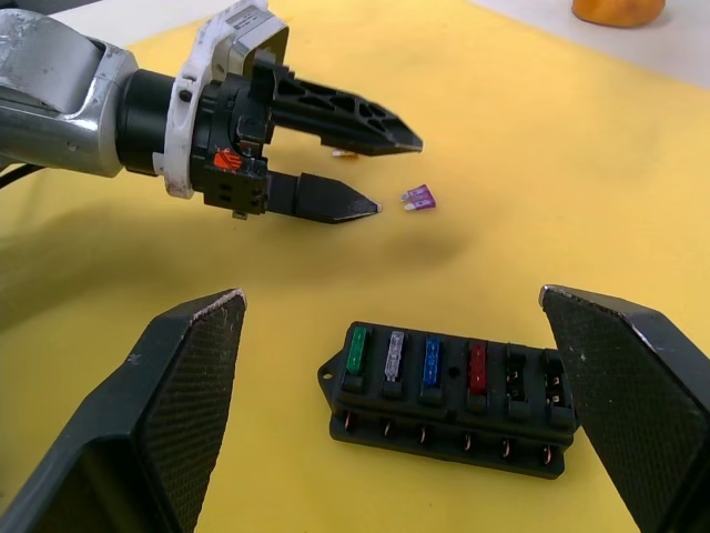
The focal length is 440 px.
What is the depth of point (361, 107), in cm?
22.3
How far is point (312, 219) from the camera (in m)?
0.265
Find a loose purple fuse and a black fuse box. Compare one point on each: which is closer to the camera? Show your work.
Loose purple fuse: at (418, 198), depth ≈ 27.4 cm
Black fuse box: at (448, 393), depth ≈ 17.3 cm
Compare the depths: 17.3 < 27.4
Answer: black fuse box
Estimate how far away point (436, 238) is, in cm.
25.2
